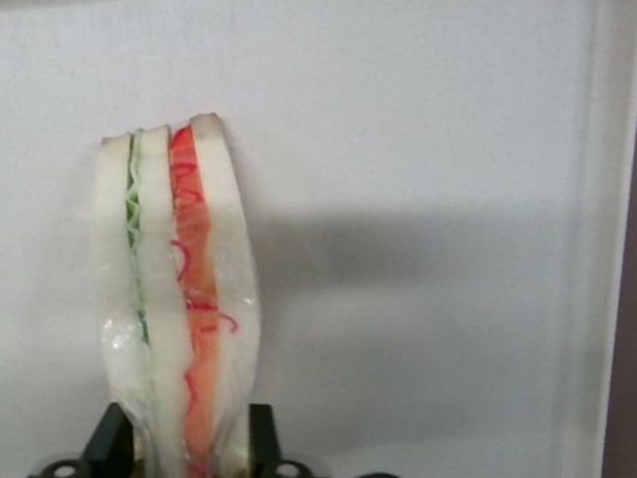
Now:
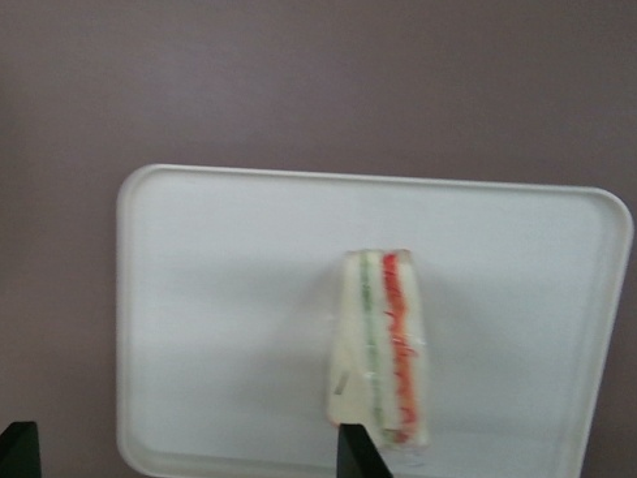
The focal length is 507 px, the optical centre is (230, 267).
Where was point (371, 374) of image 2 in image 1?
[136, 387]
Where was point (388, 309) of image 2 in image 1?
[178, 236]
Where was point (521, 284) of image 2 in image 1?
[449, 151]
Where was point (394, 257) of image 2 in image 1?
[188, 131]
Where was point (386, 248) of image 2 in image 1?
[175, 120]
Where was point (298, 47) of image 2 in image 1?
out of view
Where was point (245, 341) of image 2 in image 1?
out of view
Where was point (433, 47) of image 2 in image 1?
out of view
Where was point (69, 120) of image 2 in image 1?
out of view
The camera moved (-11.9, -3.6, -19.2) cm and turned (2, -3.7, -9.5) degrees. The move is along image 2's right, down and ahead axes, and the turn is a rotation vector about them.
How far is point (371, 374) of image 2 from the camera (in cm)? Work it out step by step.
Same point in image 1: (136, 387)
Lens distortion: small
With the camera's turn undone = (136, 387) rotated by (-2, 3.7, 9.5) degrees = (149, 390)
Shift in x = 149 − 371 = -222 px
Pixels from centre = 149 − 230 = -81 px
Depth = (focal length × move right − pixels from centre × move ahead) ÷ shift = (507 × (-11.9) − (-81) × (-19.2)) ÷ (-222) = (-6033.3 − 1555.2) ÷ (-222) = -7588.5 ÷ (-222) = 34.2 cm
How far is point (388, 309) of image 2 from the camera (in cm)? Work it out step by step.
Same point in image 1: (178, 236)
Lens distortion: small
With the camera's turn undone = (178, 236) rotated by (-2, 3.7, 9.5) degrees = (215, 248)
Shift in x = 215 − 388 = -173 px
Pixels from centre = 215 − 230 = -15 px
Depth = (focal length × move right − pixels from centre × move ahead) ÷ shift = (507 × (-11.9) − (-15) × (-19.2)) ÷ (-173) = (-6033.3 − 288) ÷ (-173) = -6321.3 ÷ (-173) = 36.5 cm
